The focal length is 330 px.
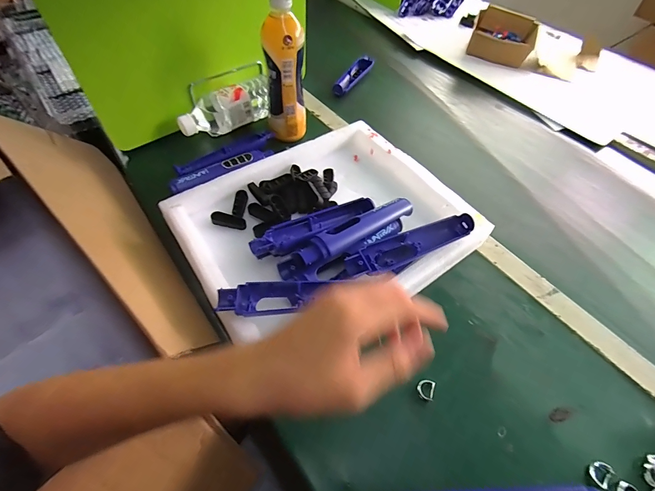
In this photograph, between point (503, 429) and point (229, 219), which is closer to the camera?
point (503, 429)

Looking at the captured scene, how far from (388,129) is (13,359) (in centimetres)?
67.7

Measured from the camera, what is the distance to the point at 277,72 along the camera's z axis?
0.494 metres

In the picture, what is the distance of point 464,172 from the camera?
1.937 ft

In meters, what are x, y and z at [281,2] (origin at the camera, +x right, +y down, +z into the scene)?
(-0.062, -0.326, 0.436)

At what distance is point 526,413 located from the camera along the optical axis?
1.128ft

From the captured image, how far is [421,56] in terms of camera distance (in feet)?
2.704

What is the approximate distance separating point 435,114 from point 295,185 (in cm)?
37.4

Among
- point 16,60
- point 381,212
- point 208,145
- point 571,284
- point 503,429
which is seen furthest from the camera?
point 16,60

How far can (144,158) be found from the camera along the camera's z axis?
54.7cm

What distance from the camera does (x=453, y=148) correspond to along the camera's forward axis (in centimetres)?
61.7

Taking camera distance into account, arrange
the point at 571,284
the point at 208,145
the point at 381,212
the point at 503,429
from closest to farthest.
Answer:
1. the point at 503,429
2. the point at 381,212
3. the point at 571,284
4. the point at 208,145

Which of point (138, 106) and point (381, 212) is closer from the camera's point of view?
point (381, 212)

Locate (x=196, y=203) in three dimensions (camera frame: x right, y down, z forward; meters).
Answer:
(-0.176, -0.057, 0.438)

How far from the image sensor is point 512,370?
1.210 feet

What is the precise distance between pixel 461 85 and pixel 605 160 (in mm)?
337

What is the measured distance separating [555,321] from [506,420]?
14.6 centimetres

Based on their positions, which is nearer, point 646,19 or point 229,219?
point 229,219

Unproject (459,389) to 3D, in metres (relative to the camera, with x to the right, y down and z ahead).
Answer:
(0.143, 0.156, 0.352)

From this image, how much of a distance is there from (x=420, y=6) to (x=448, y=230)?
88.9 cm

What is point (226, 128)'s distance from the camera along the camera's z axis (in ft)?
1.984

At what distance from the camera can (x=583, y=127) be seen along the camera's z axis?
66.5 cm

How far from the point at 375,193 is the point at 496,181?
23.4 cm
